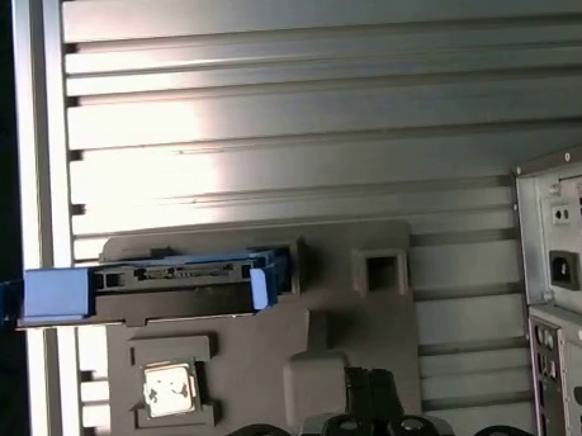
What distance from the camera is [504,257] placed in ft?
1.17

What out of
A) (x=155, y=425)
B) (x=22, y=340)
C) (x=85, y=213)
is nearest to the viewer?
(x=155, y=425)

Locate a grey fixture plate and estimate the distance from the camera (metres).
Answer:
(355, 327), 0.357 metres

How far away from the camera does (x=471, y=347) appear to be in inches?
14.04

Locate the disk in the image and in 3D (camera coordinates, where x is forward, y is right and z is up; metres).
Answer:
[171, 276], at (0.215, -0.049, -0.024)

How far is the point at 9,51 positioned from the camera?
1225 mm

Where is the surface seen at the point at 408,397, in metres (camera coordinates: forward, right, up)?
(0.355, 0.084, -0.128)

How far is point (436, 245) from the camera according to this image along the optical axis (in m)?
0.36

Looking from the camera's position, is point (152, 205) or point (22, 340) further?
point (22, 340)

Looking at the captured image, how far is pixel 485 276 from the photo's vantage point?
0.36 m

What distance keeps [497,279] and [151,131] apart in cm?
27.6

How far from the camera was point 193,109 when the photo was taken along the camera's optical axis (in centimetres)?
37.3

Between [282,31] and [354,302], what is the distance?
0.21m

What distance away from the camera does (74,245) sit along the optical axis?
0.38 m

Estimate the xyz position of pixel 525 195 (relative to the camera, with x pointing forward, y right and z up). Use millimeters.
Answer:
(346, 169, 16)

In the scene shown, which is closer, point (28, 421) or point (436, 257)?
point (436, 257)

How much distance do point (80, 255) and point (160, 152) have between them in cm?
9.4

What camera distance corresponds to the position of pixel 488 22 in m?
0.36

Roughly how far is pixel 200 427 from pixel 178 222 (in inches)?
5.62
